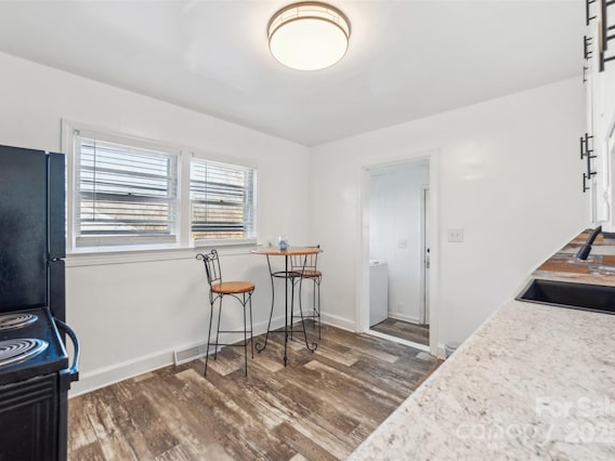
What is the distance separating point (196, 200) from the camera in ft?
9.20

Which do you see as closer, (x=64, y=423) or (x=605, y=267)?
(x=64, y=423)

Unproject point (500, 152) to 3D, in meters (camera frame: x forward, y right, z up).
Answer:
(2.49, 1.67, 0.68)

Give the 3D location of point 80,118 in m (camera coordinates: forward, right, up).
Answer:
(2.10, -1.73, 0.85)

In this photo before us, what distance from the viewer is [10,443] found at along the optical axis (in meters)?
0.74

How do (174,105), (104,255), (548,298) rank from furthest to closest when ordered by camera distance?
(174,105), (104,255), (548,298)

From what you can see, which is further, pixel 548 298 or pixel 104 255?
pixel 104 255

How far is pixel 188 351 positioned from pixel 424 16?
3068 millimetres

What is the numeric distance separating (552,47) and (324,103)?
5.17 ft

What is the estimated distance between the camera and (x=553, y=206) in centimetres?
226

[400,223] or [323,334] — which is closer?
[323,334]

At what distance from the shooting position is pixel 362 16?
1.50 meters

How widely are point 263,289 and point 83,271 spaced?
176 centimetres

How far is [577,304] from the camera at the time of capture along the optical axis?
1625 mm

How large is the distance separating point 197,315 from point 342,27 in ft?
8.53

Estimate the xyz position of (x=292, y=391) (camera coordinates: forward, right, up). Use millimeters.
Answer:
(2168, -116, -1236)

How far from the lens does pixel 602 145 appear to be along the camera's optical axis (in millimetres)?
920

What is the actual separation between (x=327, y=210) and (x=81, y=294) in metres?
2.68

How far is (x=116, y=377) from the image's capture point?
2.23m

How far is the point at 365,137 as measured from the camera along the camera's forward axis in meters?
3.39

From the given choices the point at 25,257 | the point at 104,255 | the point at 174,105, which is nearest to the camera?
the point at 25,257

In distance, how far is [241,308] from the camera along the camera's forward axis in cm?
312

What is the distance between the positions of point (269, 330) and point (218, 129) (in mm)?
2309
